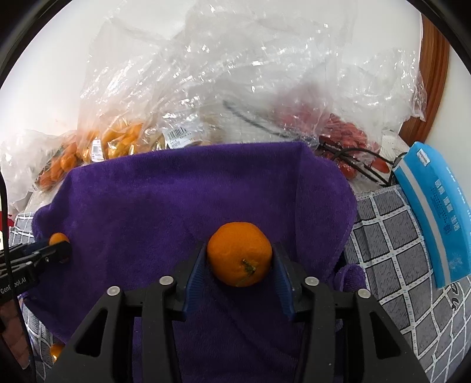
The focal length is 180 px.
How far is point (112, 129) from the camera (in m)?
0.214
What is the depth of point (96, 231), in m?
0.156
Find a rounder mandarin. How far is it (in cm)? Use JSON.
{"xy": [239, 258], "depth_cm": 9.1}
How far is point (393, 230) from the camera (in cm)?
13.1
